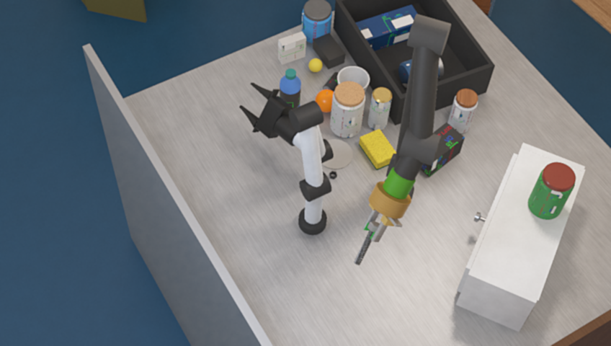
Query: What's the z-distance of the spot at pixel (407, 293) from the camera (centimeters)?
Result: 221 cm
Query: depth of the battery seen at (331, 82)
Give it in centimeters.
Result: 254 cm
Query: Work out how far the box seen at (387, 27) is from the camera's viewpoint. Give it in centimeters.
Result: 260 cm
Query: Based on this photo, what's the distance between the battery seen at (331, 82) and the spot at pixel (386, 329) (centimeters)?
Result: 75 cm
Query: Give me the range from the camera to the sponge seen at (377, 148). Give it in centimeters.
Result: 241 cm
